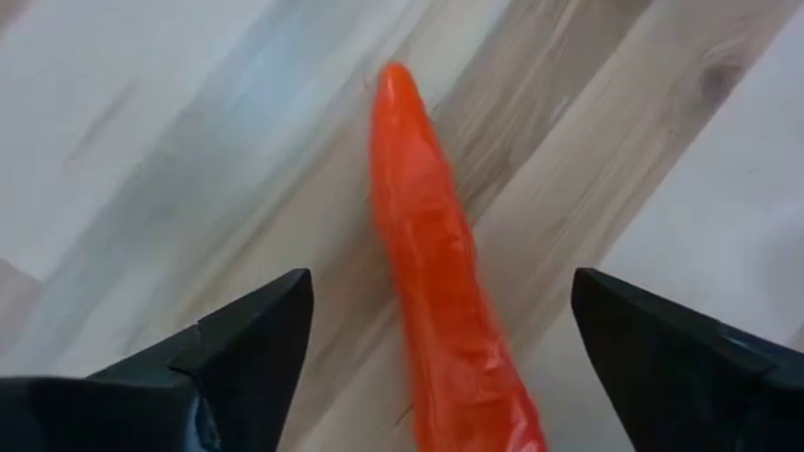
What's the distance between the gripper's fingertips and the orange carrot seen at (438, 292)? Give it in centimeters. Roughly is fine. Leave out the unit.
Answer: 1
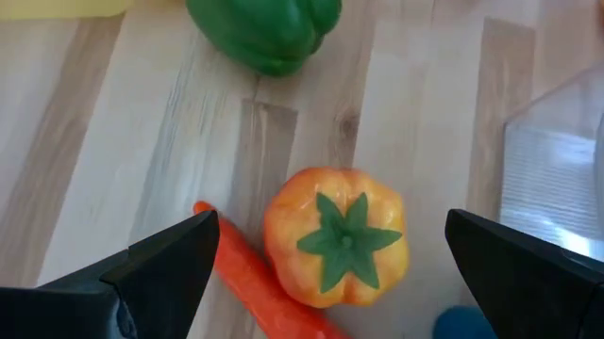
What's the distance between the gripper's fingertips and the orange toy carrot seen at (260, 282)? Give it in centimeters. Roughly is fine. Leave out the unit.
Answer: 8
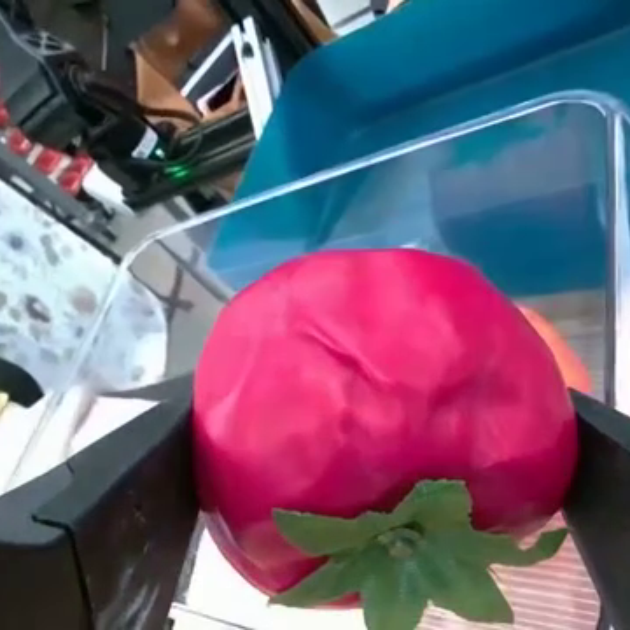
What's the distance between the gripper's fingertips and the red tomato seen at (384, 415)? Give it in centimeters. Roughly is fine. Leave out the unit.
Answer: 3
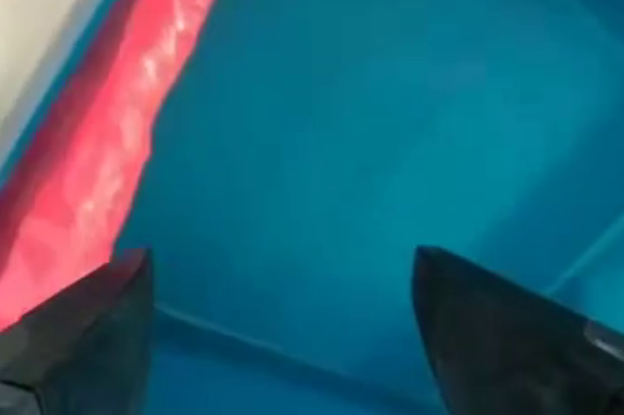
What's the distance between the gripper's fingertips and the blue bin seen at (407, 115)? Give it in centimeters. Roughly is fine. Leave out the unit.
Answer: 11
